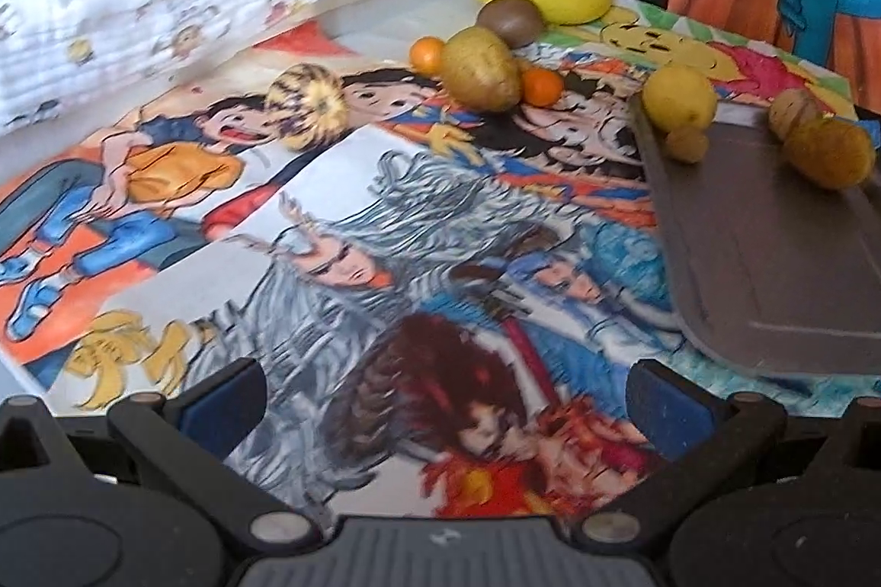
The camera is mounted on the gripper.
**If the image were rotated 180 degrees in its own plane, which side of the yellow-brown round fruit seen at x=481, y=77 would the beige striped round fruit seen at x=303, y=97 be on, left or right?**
Right

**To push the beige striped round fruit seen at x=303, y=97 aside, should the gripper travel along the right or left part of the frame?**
Left

